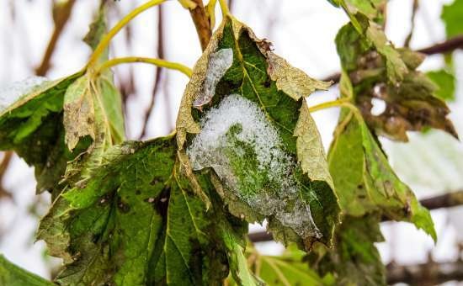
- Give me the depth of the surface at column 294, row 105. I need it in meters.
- 0.270 meters.
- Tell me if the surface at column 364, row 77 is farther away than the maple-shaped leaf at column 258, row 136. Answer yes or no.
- Yes.
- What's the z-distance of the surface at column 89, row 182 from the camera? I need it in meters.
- 0.284 meters.
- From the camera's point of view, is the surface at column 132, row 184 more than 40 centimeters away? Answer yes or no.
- No.
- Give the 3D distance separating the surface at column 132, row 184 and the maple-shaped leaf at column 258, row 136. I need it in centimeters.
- 4.2 centimeters.
